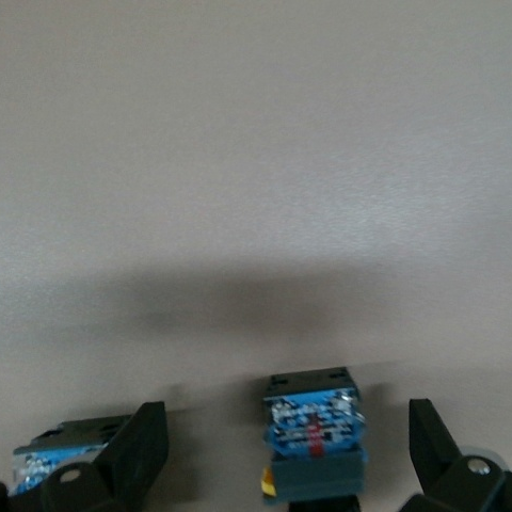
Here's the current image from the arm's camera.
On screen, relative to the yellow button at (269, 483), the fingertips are higher.
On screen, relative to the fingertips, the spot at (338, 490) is lower.
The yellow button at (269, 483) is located 2.8 centimeters from the end effector's fingertips.
